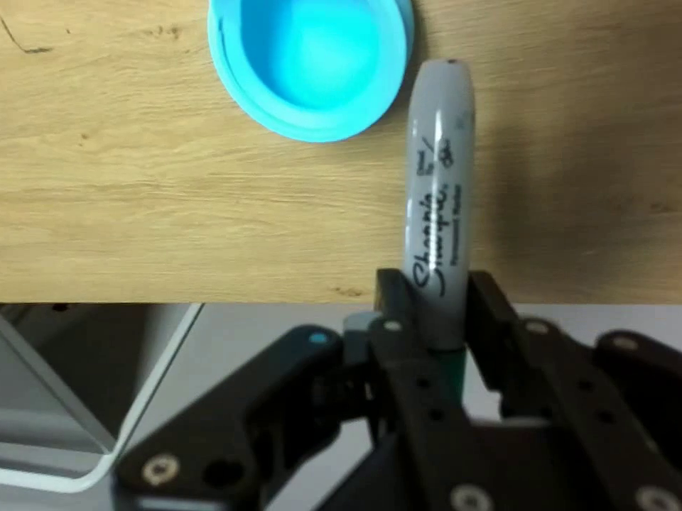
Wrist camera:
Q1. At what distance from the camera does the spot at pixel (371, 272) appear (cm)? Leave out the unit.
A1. 44.4

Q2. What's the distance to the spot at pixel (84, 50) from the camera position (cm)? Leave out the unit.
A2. 36.7

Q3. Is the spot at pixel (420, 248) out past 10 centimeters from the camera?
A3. yes

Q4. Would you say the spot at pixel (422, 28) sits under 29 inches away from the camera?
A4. yes

